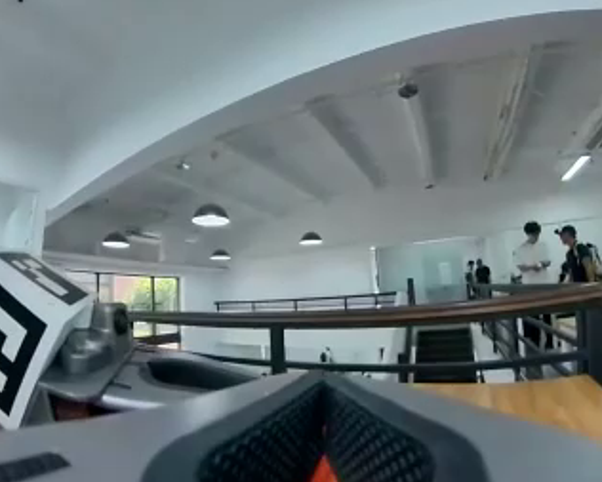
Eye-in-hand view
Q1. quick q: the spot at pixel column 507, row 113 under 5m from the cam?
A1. yes

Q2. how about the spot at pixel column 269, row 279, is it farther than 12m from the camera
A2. no

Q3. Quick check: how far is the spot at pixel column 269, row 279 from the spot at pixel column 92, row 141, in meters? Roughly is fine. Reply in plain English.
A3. That's roughly 4.8m.

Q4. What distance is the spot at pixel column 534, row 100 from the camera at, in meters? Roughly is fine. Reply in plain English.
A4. Estimated at 3.0m.

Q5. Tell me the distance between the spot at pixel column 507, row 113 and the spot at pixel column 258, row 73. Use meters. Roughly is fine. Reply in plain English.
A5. The distance is about 3.8m.

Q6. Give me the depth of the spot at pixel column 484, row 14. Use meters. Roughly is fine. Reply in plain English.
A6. 0.9m.

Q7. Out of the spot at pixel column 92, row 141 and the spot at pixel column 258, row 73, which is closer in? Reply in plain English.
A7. Closer: the spot at pixel column 258, row 73

